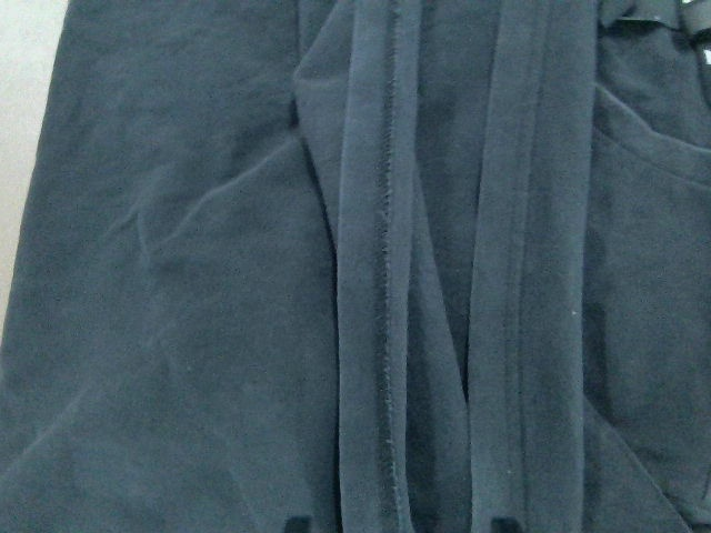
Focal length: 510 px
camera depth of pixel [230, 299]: 226 millimeters
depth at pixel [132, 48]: 280 millimeters
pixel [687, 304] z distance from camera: 209 millimeters
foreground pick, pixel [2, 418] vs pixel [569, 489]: pixel [569, 489]
